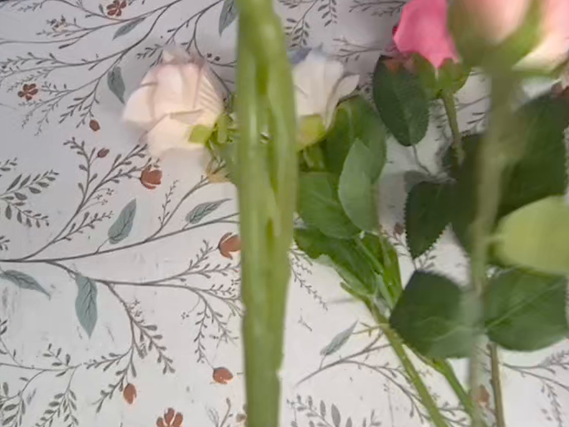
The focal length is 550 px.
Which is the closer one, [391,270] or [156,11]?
[391,270]

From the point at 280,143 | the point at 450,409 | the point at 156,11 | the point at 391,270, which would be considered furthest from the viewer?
the point at 156,11

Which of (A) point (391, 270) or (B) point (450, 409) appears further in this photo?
(A) point (391, 270)

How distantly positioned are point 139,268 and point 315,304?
11.6 cm

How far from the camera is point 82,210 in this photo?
1.245 ft

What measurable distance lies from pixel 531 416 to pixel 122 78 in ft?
1.105

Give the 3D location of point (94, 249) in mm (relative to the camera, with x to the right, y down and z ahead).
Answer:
(-128, 21, 369)

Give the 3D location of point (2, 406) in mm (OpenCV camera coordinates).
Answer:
(-174, 110, 342)

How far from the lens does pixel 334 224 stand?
1.103ft

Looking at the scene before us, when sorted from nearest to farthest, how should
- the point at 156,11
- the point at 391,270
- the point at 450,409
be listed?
the point at 450,409, the point at 391,270, the point at 156,11

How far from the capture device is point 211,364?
0.337 meters

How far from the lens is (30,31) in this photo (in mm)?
435

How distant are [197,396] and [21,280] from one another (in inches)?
5.62

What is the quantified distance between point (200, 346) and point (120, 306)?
5.9cm

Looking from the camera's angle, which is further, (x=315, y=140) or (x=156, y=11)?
(x=156, y=11)

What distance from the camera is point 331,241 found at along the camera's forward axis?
33.4 centimetres

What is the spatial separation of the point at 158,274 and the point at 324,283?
0.107 meters

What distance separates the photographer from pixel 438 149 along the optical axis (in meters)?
0.365

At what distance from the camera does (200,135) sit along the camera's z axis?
348mm

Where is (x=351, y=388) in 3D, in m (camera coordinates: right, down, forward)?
(0.037, 0.092, 0.324)

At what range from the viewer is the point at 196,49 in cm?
41.1

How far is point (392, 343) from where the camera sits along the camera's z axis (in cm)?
32.6

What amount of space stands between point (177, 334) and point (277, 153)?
29.4 centimetres
